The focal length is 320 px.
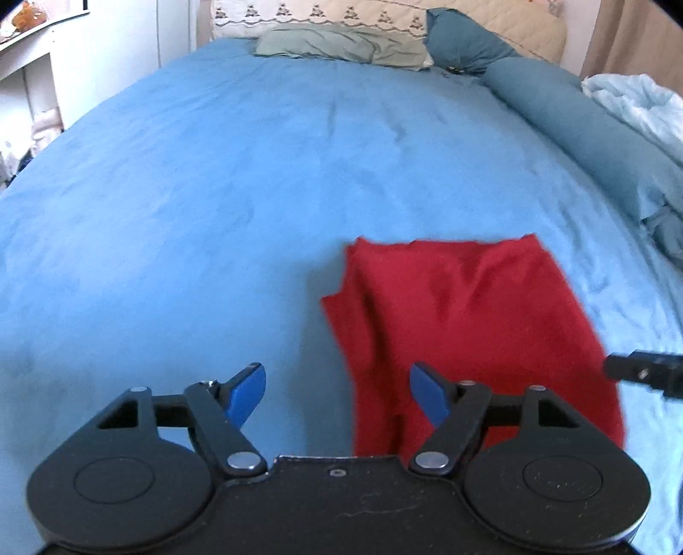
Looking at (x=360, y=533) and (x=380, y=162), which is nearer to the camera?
(x=360, y=533)

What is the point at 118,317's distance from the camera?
0.205m

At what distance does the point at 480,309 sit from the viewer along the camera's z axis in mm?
231

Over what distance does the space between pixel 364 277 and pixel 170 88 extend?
0.734 m

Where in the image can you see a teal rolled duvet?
(598, 132)

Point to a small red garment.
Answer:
[465,325]

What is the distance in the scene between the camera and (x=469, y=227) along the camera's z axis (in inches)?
12.87

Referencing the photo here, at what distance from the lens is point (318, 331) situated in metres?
0.224

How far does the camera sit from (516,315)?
231mm

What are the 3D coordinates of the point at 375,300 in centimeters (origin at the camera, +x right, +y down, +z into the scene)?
(2.6, 0.2, 22.4)

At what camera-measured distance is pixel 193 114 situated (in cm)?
46.1

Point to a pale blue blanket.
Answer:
(640, 107)

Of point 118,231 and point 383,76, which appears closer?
point 118,231

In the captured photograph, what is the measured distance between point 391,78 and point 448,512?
39.67 inches

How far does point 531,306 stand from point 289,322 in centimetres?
20.3

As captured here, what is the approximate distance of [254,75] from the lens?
652 millimetres

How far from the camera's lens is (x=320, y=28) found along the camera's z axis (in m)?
0.868

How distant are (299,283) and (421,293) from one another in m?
0.094

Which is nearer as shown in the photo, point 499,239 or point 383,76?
point 499,239

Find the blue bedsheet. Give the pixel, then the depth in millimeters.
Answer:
(256,179), 334 millimeters

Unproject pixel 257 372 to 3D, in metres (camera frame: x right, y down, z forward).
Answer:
(-0.035, 0.032, 0.130)
